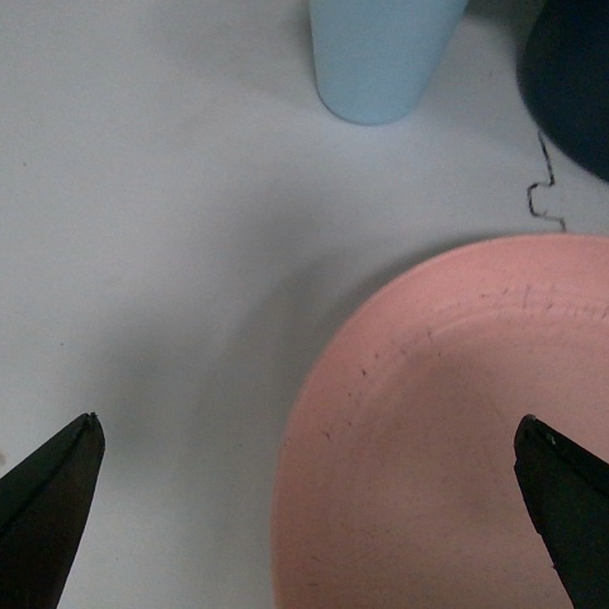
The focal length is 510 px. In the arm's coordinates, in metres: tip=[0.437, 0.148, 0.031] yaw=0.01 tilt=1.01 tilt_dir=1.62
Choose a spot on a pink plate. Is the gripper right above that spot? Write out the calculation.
Pink plate: at (400, 510)
Spot straight below the gripper: (289, 491)
Offset right in the image ≈ 0.043 m
Offset up in the image ≈ -0.004 m
Image right, in the arm's axes = (cos(yaw), sin(yaw)) = (cos(0.01), sin(0.01)) = (1.000, 0.010)
Image up, in the arm's axes = (-sin(yaw), cos(yaw)) = (-0.010, 1.000)
Move = offset right × image right + offset up × image up = 0.043 × (1.000, 0.010) + (-0.004) × (-0.010, 1.000) = (0.043, -0.004) m
Goal = tip + move = (0.437, 0.148) + (0.043, -0.004) = (0.480, 0.144) m
Distance to move = √(0.043² + (-0.004)²) = 0.043 m
Lined up (within 0.02 m)? 0.043 ≥ 0.02, so no
